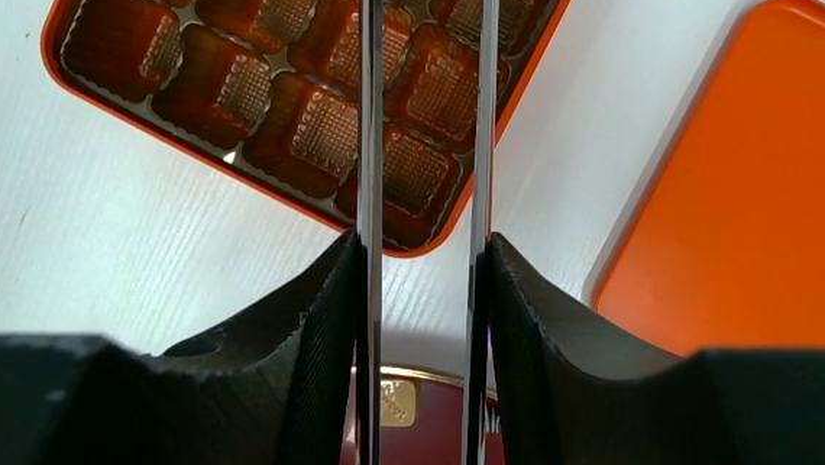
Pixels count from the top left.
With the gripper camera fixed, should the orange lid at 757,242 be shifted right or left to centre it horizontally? left
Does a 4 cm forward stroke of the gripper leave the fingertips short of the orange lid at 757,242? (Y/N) Y
